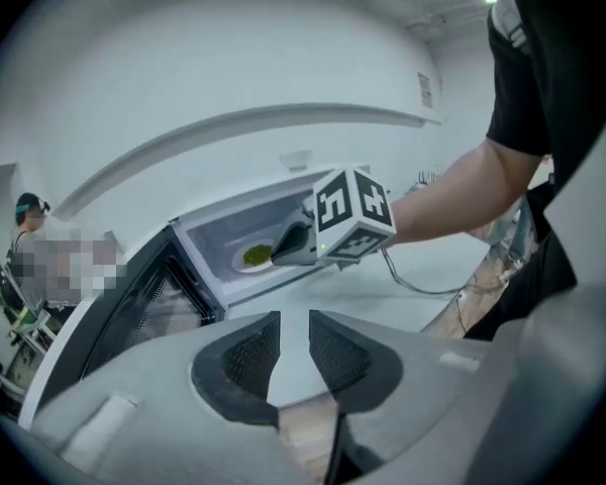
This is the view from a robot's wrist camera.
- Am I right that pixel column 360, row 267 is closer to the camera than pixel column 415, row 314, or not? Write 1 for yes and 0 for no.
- 0
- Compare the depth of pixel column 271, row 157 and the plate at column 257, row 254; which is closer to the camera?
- the plate at column 257, row 254
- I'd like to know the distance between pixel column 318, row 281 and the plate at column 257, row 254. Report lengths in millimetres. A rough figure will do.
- 202 millimetres
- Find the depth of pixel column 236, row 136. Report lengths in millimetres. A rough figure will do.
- 1055 millimetres
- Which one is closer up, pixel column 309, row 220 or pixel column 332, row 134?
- pixel column 309, row 220
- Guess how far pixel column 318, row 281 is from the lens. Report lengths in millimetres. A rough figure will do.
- 400 millimetres
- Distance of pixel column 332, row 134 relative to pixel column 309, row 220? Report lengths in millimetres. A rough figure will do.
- 1599 millimetres
